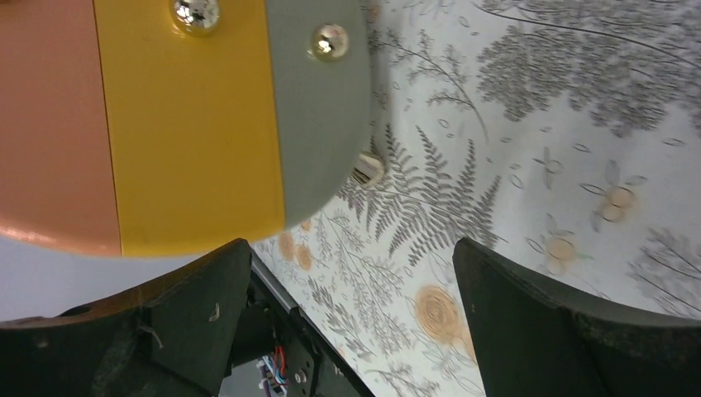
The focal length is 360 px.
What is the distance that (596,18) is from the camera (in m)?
0.158

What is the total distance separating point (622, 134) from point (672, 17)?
4.6 cm

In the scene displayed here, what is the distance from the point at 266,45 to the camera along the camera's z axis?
0.612 ft

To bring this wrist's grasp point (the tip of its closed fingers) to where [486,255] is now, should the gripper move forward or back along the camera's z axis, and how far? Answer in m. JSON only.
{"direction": "back", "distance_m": 0.031}

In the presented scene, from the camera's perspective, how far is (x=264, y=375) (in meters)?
0.488

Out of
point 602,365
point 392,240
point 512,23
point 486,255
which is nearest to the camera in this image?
point 602,365

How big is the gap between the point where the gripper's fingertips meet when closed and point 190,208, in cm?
8.6

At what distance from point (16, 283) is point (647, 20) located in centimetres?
75.7

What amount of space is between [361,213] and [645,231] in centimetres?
19.0

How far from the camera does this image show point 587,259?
171 mm

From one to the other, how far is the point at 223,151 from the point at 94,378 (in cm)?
13.5

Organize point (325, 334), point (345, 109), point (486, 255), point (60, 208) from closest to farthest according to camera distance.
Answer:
point (486, 255), point (60, 208), point (345, 109), point (325, 334)

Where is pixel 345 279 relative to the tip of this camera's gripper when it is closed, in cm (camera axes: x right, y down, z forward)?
(-0.6, 5.2, 17.8)

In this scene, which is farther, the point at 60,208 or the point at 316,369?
the point at 316,369

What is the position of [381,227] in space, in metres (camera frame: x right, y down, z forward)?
(0.022, 0.019, 0.283)

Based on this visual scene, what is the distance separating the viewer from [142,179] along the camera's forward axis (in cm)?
16.7

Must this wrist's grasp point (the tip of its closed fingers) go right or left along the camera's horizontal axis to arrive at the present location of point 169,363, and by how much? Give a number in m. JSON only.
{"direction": "left", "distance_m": 0.043}

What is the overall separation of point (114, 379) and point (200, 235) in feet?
0.392

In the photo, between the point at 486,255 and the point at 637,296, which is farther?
the point at 637,296

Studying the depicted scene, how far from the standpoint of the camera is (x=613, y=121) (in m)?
0.157

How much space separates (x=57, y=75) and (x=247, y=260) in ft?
0.380

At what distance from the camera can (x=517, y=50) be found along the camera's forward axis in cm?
18.7

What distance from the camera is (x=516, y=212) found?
0.196 metres

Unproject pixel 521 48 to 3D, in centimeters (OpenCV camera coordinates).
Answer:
(8.7, -8.0, 18.5)

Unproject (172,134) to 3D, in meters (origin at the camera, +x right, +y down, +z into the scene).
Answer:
(-0.087, -0.033, 0.171)

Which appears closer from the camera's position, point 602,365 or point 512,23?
point 602,365

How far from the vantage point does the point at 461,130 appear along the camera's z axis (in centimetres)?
21.8
